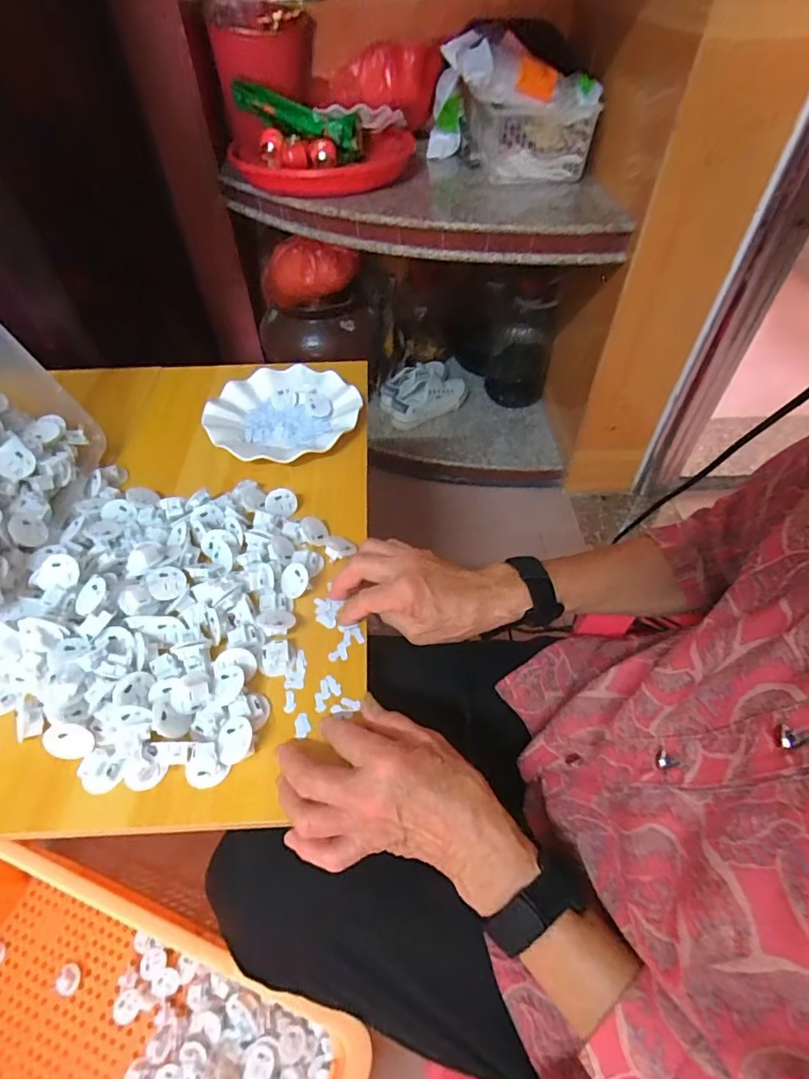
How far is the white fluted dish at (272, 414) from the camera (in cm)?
64.6
